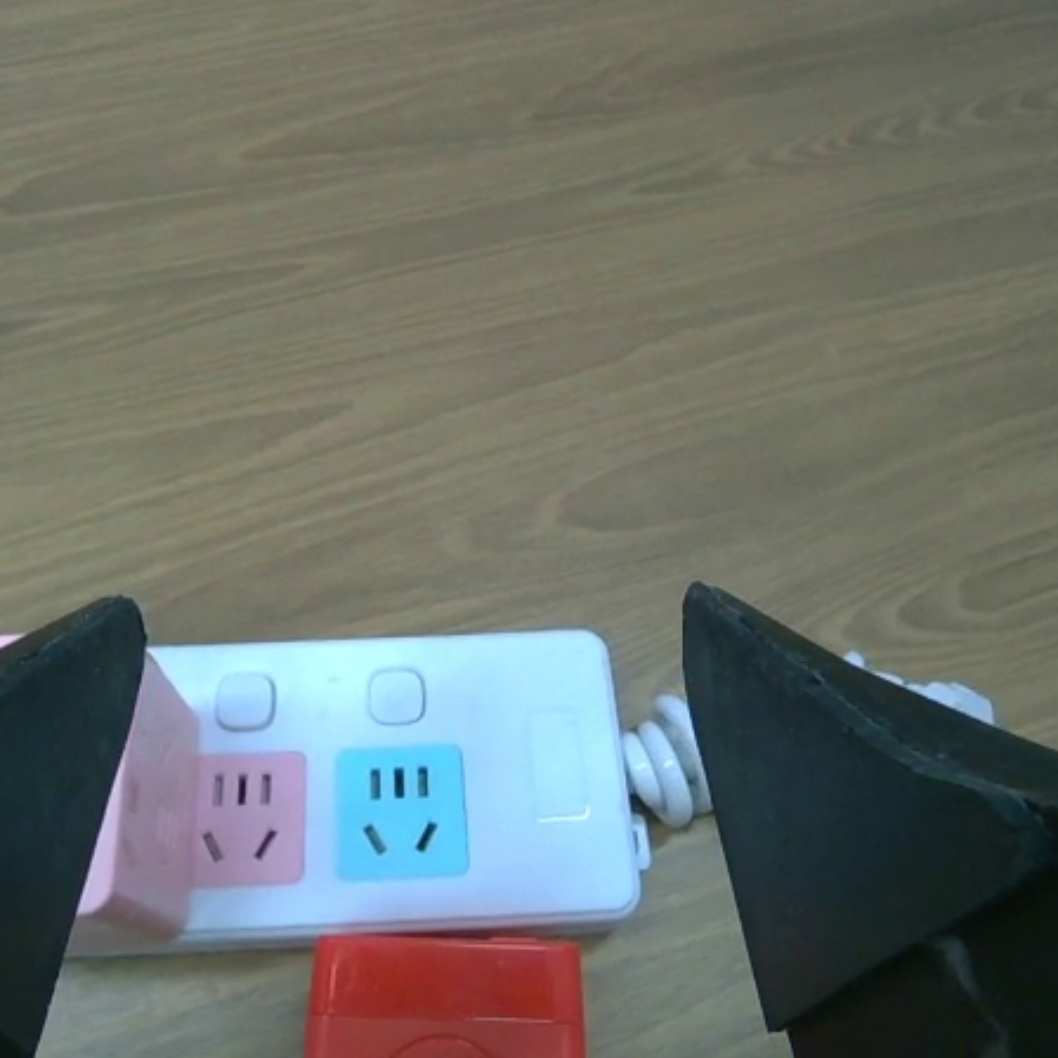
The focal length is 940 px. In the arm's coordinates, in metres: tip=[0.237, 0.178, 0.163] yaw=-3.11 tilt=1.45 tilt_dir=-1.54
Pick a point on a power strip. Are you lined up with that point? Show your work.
Power strip: at (397, 785)
Going straight down, the gripper lands at: (429, 810)
Offset right in the image ≈ -0.009 m
Offset up in the image ≈ 0.006 m
Image right, in the arm's axes = (cos(yaw), sin(yaw)) = (cos(-3.11), sin(-3.11)) = (-1.000, -0.032)
Image up, in the arm's axes = (-sin(yaw), cos(yaw)) = (0.032, -1.000)
Move = offset right × image right + offset up × image up = -0.009 × (-1.000, -0.032) + 0.006 × (0.032, -1.000) = (0.009, -0.006) m
Target = tip + move = (0.237, 0.178) + (0.009, -0.006) = (0.246, 0.172) m
Distance to move = √(0.009² + (-0.006)²) = 0.011 m
Lined up (within 0.02 m)? 0.011 < 0.02, so yes
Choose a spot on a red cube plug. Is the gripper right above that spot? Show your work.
Red cube plug: at (393, 997)
Going straight down, the gripper lands at: (429, 810)
Offset right in the image ≈ -0.007 m
Offset up in the image ≈ -0.047 m
Image right, in the arm's axes = (cos(yaw), sin(yaw)) = (cos(-3.11), sin(-3.11)) = (-1.000, -0.032)
Image up, in the arm's axes = (-sin(yaw), cos(yaw)) = (0.032, -1.000)
Move = offset right × image right + offset up × image up = -0.007 × (-1.000, -0.032) + (-0.047) × (0.032, -1.000) = (0.005, 0.047) m
Target = tip + move = (0.237, 0.178) + (0.005, 0.047) = (0.242, 0.225) m
Distance to move = √(0.005² + 0.047²) = 0.047 m
Lined up (within 0.02 m)? 0.047 ≥ 0.02, so no
